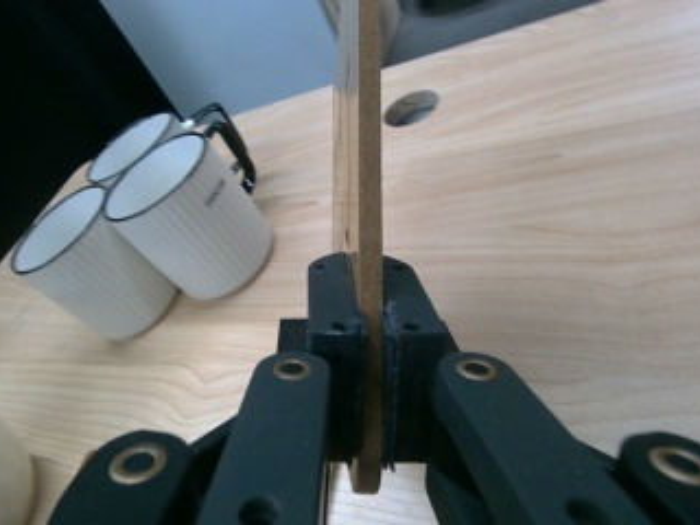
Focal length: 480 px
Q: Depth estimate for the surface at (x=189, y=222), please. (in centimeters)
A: approximately 29.8 cm
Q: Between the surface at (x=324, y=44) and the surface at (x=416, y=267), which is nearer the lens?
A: the surface at (x=416, y=267)
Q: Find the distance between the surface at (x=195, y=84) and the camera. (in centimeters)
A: approximately 177.9 cm
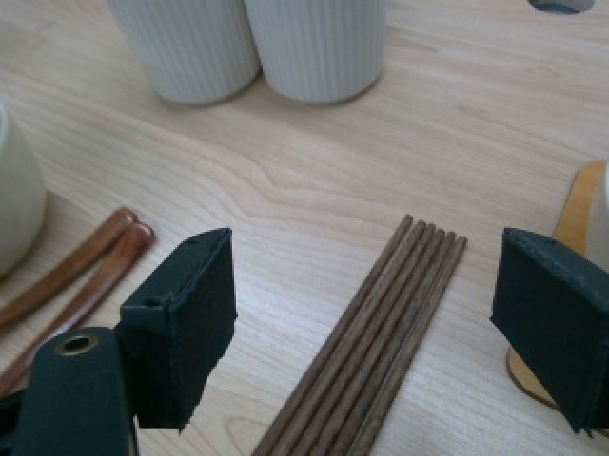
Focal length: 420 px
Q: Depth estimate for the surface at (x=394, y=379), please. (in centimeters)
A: approximately 17.0 cm
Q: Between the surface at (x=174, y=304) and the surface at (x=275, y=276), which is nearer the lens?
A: the surface at (x=174, y=304)
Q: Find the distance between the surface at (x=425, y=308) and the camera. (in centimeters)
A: approximately 18.5 cm
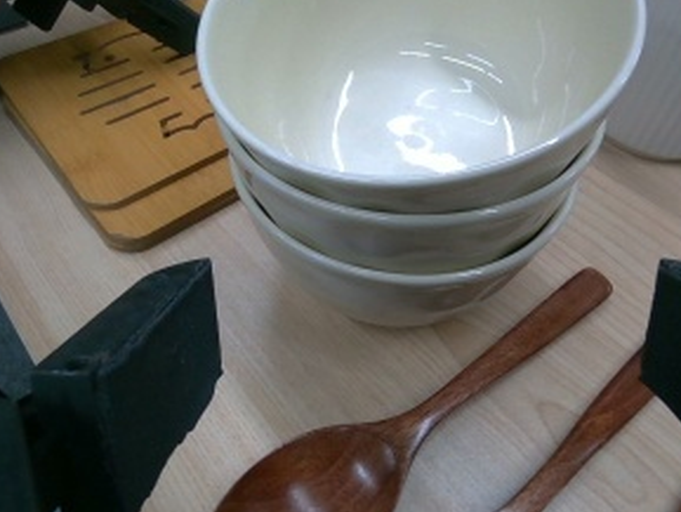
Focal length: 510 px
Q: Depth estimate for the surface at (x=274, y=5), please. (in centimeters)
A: approximately 17.2 cm
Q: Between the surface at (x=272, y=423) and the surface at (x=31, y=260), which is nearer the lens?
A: the surface at (x=272, y=423)
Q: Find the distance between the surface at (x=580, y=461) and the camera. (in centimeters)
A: approximately 16.8 cm
